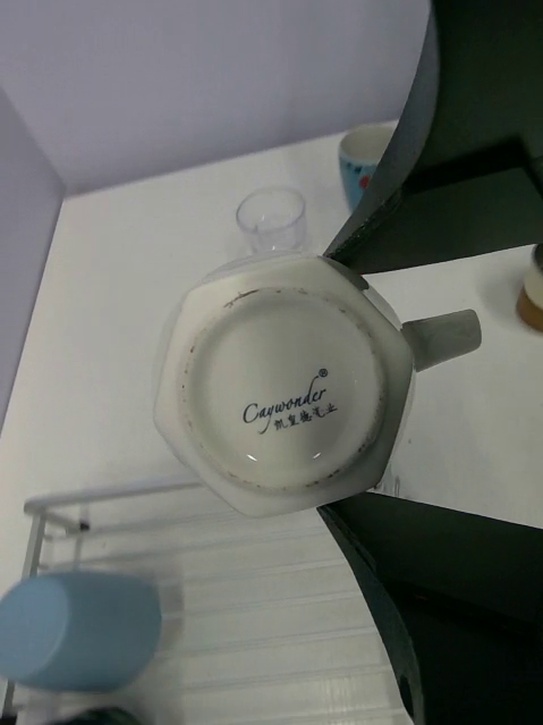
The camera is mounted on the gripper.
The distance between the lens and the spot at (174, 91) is 70 cm.
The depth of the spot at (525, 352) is 46 cm.
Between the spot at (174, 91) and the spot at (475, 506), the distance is 73 cm.
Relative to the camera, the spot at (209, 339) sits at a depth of 11 cm.
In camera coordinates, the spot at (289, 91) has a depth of 72 cm.
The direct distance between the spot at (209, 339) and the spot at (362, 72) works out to 78 cm.
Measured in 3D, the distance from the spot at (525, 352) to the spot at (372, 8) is 56 cm.
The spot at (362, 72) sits 71 cm from the camera.
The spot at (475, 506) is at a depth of 38 cm.
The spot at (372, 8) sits 65 cm from the camera.
